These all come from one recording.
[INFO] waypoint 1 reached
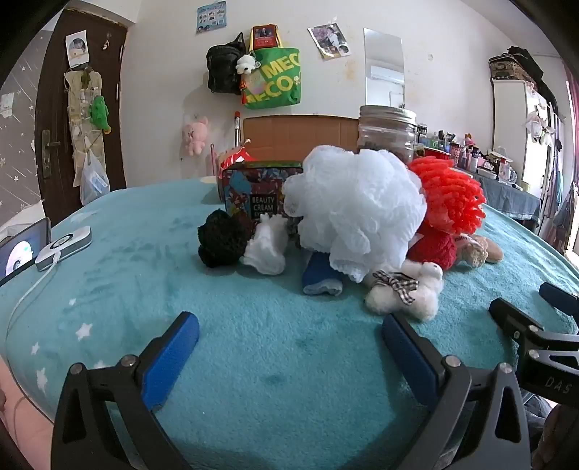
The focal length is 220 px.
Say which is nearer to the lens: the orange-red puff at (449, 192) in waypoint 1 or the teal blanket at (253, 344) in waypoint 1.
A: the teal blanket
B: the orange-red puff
A
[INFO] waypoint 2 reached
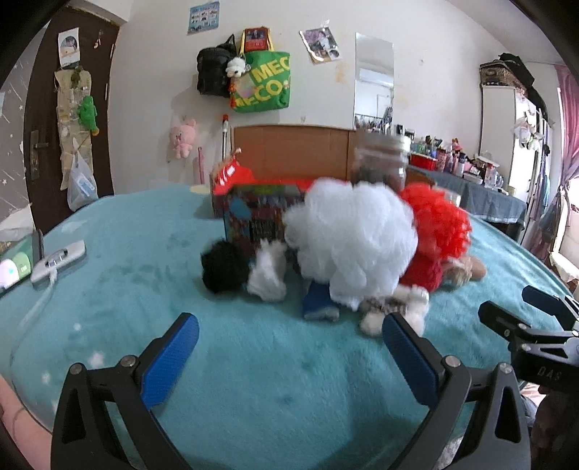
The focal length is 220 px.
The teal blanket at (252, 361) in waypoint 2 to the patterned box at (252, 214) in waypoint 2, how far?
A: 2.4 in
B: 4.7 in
B
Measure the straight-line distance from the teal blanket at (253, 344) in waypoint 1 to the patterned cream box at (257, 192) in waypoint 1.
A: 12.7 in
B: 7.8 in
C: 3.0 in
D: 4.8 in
D
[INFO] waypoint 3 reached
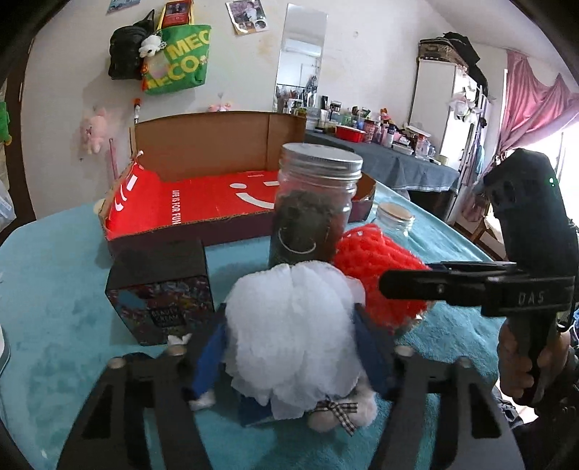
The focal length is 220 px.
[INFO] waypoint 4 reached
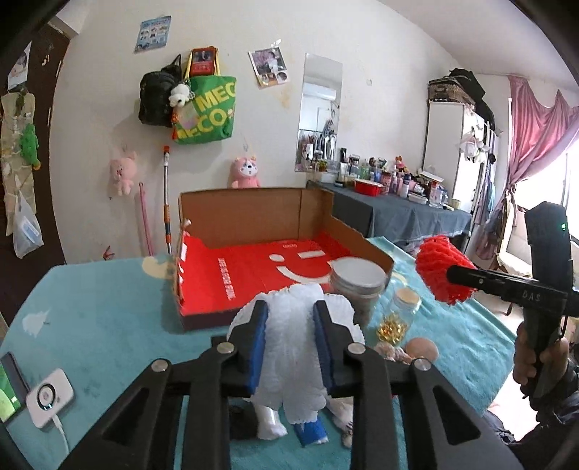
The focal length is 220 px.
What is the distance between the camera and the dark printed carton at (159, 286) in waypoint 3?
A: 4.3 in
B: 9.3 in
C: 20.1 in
A
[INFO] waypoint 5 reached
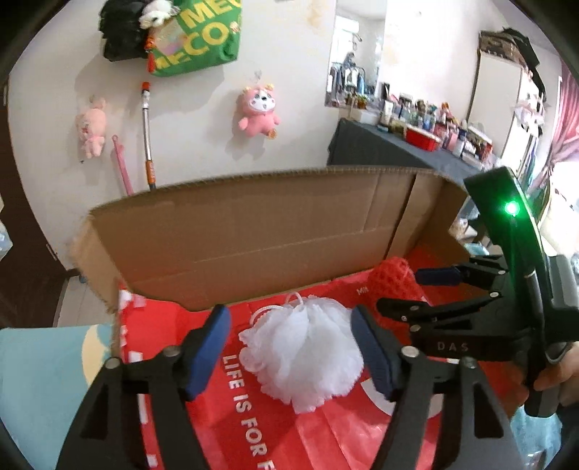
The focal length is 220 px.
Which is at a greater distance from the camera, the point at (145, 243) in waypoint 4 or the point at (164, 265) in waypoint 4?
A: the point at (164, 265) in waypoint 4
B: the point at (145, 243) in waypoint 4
B
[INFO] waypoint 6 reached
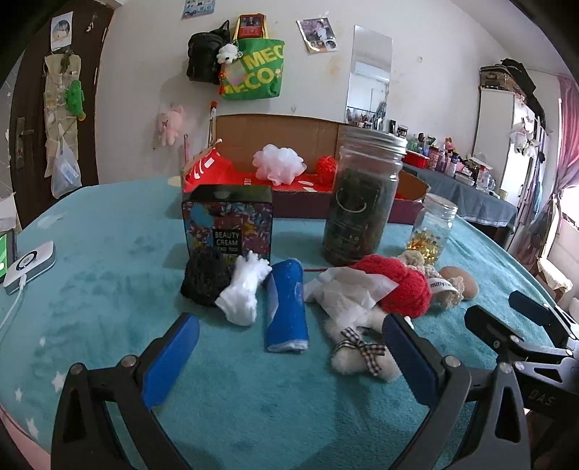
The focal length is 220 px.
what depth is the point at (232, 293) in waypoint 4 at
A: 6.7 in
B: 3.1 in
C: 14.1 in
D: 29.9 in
C
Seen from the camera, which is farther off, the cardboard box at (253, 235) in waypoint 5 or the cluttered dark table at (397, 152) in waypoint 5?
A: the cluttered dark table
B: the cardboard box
A
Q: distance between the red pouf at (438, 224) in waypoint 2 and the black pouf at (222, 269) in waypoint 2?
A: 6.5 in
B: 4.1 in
A
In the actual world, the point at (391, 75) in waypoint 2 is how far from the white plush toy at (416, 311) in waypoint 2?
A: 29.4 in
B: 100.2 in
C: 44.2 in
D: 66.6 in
D
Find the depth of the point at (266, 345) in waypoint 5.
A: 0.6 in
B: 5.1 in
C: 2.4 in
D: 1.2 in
B
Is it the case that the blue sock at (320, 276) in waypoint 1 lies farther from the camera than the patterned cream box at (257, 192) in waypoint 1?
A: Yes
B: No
B
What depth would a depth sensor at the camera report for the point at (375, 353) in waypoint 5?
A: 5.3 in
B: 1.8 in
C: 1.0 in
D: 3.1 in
D
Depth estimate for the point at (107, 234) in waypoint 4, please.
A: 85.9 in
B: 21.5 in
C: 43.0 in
C
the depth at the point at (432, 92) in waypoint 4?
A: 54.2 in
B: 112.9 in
A
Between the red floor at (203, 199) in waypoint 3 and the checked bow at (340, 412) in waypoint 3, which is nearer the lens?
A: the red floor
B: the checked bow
B
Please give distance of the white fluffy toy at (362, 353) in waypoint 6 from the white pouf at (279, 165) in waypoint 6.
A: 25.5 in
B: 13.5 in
B
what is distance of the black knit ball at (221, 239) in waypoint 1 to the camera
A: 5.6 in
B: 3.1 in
A
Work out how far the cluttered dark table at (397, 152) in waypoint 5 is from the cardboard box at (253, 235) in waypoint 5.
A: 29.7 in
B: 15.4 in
A
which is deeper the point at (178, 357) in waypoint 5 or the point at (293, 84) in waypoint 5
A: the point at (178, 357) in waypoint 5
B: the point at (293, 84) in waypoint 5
B
